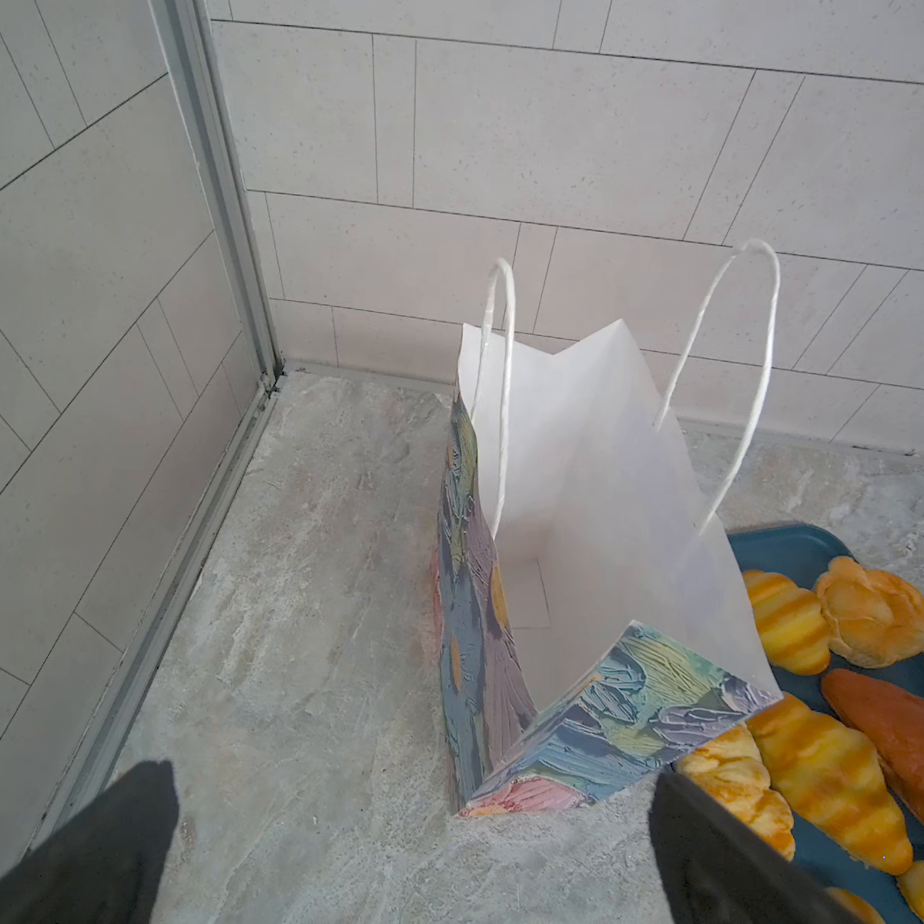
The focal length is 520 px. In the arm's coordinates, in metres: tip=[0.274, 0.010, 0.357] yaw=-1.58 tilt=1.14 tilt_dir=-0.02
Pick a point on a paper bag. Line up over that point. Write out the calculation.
Paper bag: at (622, 643)
Spot straight below the gripper: (393, 896)
Gap right in the picture ≈ 0.089 m
Gap up in the picture ≈ 0.066 m
Picture right, in the arm's axes = (cos(yaw), sin(yaw)) = (cos(-1.58), sin(-1.58)) = (-0.009, -1.000)
Picture up, in the arm's axes = (-sin(yaw), cos(yaw)) = (1.000, -0.009)
Move = gap right × picture right + gap up × picture up = 0.089 × (-0.009, -1.000) + 0.066 × (1.000, -0.009) = (0.065, -0.090) m
New position = tip + move = (0.274, 0.010) + (0.065, -0.090) = (0.339, -0.080) m
Distance to move = √(0.065² + (-0.090)²) = 0.111 m
Lined up already (within 0.02 m)? 0.111 ≥ 0.02, so no
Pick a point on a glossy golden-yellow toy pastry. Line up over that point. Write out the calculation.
Glossy golden-yellow toy pastry: at (818, 755)
Spot straight below the gripper: (393, 896)
Gap right in the picture ≈ 0.313 m
Gap up in the picture ≈ 0.075 m
Picture right, in the arm's axes = (cos(yaw), sin(yaw)) = (cos(-1.58), sin(-1.58)) = (-0.009, -1.000)
Picture up, in the arm's axes = (-sin(yaw), cos(yaw)) = (1.000, -0.009)
Move = gap right × picture right + gap up × picture up = 0.313 × (-0.009, -1.000) + 0.075 × (1.000, -0.009) = (0.072, -0.314) m
New position = tip + move = (0.274, 0.010) + (0.072, -0.314) = (0.346, -0.304) m
Distance to move = √(0.072² + (-0.314)²) = 0.322 m
Lined up already (within 0.02 m)? 0.322 ≥ 0.02, so no
